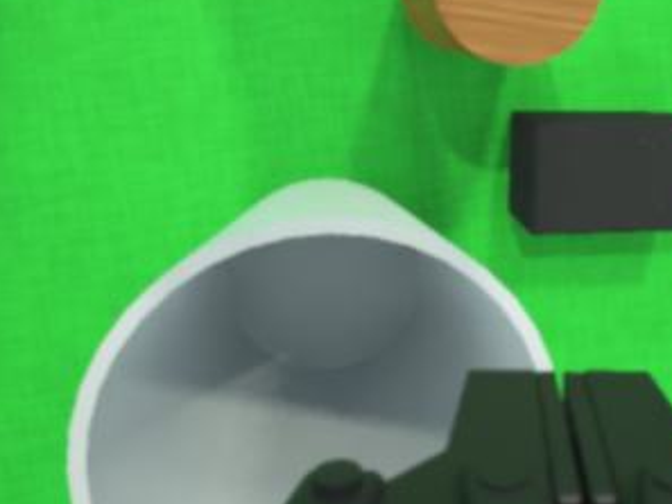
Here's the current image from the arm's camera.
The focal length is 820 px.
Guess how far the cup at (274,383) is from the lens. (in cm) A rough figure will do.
26 centimetres.

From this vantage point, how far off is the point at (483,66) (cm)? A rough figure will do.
25 centimetres.

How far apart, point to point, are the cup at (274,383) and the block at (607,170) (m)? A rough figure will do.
0.12 metres.

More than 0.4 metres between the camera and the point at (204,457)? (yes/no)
No.

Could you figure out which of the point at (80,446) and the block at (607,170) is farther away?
The block at (607,170).

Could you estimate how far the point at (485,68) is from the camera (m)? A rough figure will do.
0.25 metres.

